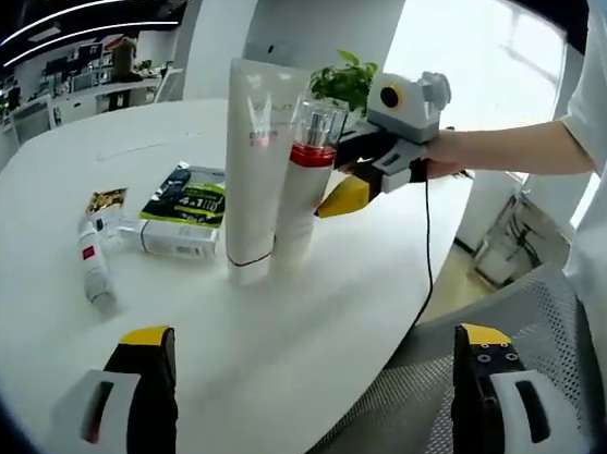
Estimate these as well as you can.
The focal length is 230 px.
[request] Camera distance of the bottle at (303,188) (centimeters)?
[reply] The bottle at (303,188) sits about 18.3 cm away.
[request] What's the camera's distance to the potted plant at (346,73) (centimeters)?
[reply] It's about 76.2 cm away.
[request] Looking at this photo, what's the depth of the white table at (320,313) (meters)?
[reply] The camera is 0.210 m from the white table at (320,313).
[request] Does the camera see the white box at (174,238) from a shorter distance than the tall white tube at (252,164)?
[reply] no
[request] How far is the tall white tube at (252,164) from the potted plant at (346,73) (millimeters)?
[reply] Somewhere around 868 mm.
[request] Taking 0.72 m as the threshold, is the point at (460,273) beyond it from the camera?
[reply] yes
